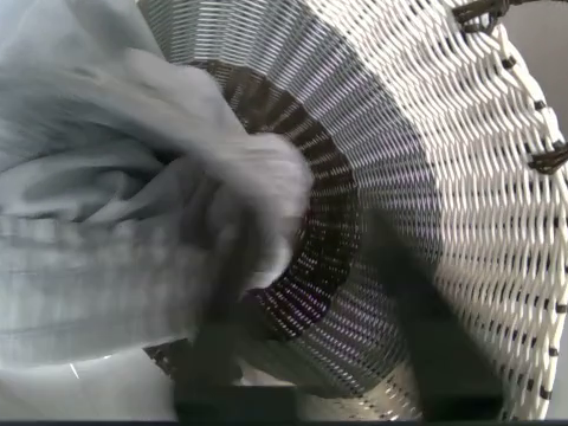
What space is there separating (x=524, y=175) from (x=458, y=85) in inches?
3.83

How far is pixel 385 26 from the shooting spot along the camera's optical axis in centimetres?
35.0

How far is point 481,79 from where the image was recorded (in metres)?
0.32

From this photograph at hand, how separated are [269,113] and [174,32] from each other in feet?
0.55

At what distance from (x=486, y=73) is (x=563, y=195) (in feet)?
0.38

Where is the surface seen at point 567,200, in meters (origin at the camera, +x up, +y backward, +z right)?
(0.010, -0.308, 0.227)

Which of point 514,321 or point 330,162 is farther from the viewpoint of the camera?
point 330,162

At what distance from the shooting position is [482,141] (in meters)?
0.36

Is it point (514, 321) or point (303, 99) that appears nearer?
point (514, 321)

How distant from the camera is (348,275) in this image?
1.883ft

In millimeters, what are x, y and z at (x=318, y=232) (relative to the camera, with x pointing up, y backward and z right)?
(-31, -615, 55)

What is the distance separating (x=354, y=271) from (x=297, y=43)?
0.32 metres

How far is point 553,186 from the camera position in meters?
0.32

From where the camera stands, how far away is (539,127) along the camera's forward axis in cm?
30.5

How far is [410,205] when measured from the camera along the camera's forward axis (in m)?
0.48

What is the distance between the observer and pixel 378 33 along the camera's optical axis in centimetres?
36.1

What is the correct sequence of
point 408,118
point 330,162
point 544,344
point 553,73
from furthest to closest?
point 553,73 > point 330,162 > point 408,118 > point 544,344

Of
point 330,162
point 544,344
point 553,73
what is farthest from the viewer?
point 553,73

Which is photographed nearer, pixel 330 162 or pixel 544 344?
pixel 544 344

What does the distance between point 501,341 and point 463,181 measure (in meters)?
0.16

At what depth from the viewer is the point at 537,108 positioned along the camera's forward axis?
0.30 m

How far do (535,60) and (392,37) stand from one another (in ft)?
1.98

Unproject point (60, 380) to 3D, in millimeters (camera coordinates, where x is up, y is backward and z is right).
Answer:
(-256, -580, -341)
